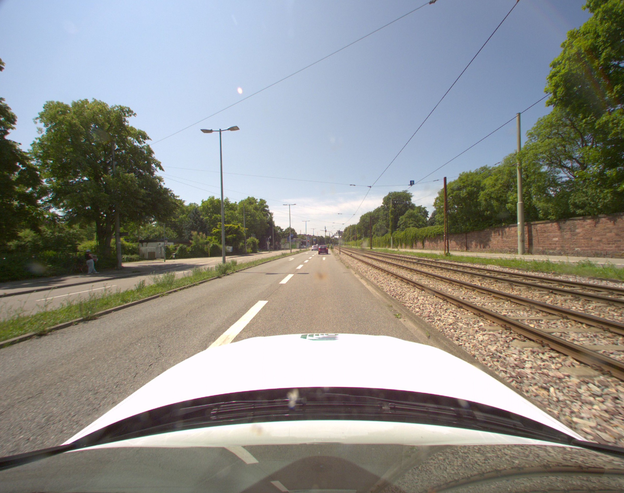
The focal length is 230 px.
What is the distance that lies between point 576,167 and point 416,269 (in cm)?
1265

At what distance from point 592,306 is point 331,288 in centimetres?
603

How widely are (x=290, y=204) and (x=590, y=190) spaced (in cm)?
3480

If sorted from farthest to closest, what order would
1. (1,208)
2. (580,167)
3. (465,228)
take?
(465,228) > (1,208) > (580,167)

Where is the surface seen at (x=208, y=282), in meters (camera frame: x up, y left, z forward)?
(-1.58, 4.59, 9.90)

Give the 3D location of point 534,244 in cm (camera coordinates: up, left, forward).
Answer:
(1, -1573, 1685)

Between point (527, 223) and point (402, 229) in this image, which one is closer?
point (527, 223)

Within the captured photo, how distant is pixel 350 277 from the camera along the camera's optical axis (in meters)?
10.2

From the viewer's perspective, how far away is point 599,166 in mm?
12904

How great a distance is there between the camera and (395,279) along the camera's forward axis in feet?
29.3

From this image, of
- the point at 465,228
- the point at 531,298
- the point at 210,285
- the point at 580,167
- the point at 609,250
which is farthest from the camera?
the point at 465,228

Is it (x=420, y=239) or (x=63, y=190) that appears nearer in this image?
(x=63, y=190)

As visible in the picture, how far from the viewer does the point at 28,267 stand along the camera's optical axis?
14.2 metres

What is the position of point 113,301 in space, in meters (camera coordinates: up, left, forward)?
(-1.45, 5.27, 6.05)

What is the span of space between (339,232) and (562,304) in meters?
29.9

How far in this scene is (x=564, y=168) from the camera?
1405 centimetres

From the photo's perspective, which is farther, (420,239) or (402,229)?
(402,229)

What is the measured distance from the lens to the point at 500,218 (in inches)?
807

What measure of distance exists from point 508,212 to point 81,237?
2186 inches

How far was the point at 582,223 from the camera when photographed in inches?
537

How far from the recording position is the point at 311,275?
36.8 ft

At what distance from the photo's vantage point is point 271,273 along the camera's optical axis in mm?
12883

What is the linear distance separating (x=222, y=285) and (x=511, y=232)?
21.9m
